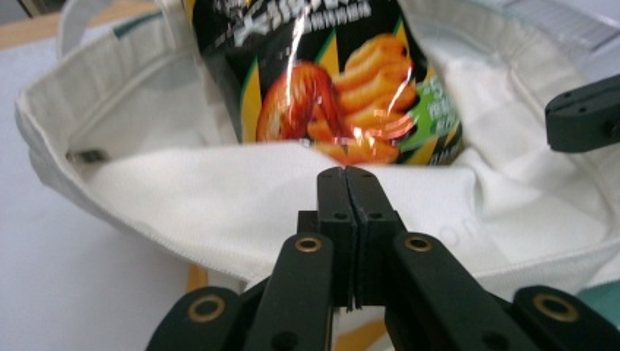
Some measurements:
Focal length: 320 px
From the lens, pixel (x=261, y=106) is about 17.1 centimeters away.
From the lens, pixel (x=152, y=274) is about 18.6 centimeters away.
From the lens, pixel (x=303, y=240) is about 7.1 centimeters away.
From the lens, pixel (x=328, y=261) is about 6.5 centimeters away.
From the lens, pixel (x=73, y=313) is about 17.2 centimeters away.
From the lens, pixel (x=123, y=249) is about 19.5 centimeters away.
